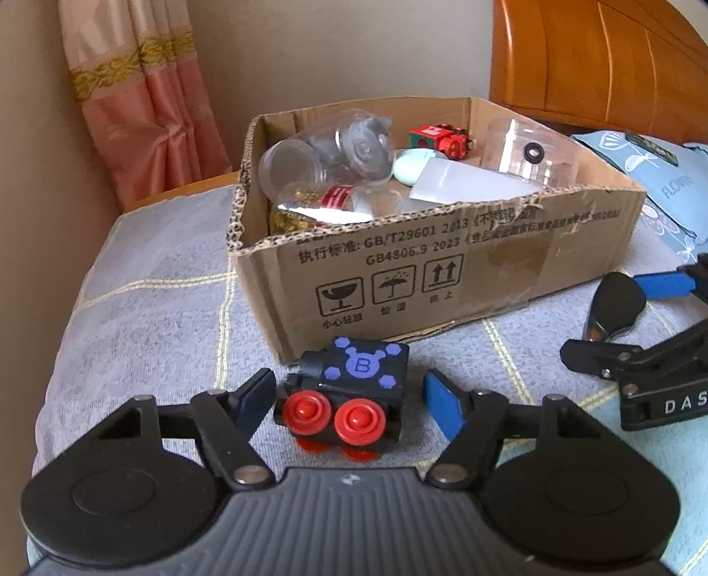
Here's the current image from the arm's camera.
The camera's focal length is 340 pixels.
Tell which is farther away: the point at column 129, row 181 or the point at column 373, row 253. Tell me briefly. It would be the point at column 129, row 181.
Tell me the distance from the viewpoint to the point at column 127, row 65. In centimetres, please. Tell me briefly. Somewhere near 35.4 cm.
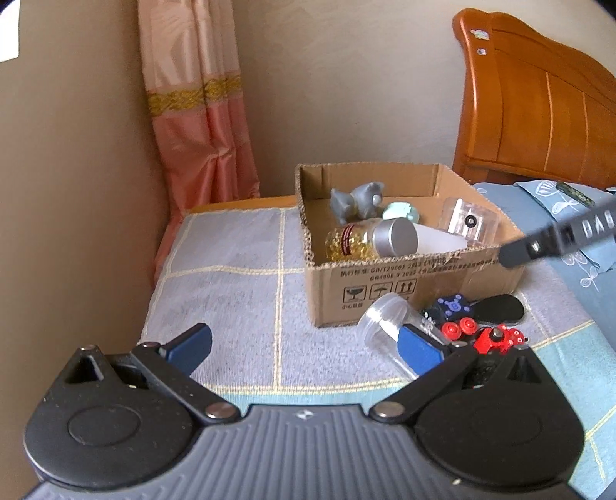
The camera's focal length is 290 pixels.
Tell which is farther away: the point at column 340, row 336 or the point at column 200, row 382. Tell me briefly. It would be the point at column 340, row 336.
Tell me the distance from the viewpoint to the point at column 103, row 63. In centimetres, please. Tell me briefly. Somewhere near 35.5 cm.
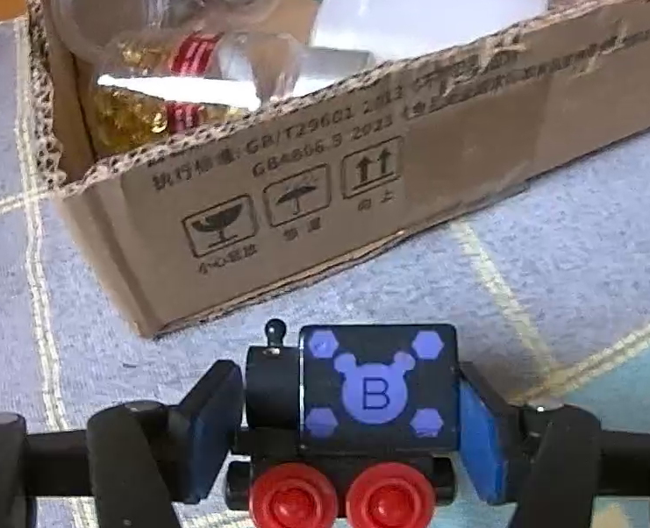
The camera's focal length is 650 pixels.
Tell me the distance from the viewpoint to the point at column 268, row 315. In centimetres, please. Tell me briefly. Somewhere near 21.8 cm.
